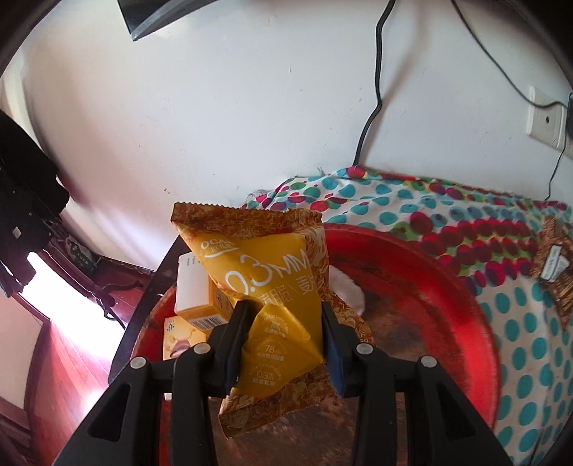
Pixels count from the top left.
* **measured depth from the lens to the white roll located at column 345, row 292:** 168 millimeters
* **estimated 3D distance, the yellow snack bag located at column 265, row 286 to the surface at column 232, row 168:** 351 millimeters
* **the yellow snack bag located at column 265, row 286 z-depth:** 95 millimeters
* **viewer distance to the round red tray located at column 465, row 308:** 128 millimeters
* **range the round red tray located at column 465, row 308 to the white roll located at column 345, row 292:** 108 millimeters
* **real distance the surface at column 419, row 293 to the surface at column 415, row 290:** 6 millimeters
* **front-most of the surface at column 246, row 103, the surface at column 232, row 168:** The surface at column 246, row 103
